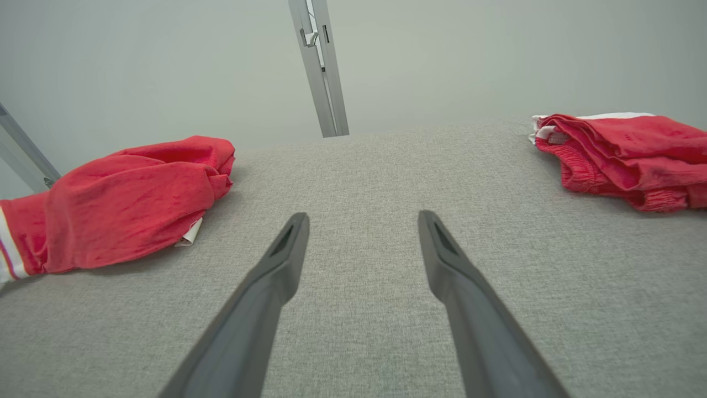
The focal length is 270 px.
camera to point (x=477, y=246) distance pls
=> 8.1 in
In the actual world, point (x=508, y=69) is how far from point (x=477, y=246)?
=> 23.2 in
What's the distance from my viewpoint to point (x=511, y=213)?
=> 8.9 in
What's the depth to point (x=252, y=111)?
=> 28.8 in
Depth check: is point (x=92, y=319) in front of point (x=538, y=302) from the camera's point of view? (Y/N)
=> N
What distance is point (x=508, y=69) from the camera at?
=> 24.2 in
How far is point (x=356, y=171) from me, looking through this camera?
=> 12.5 in
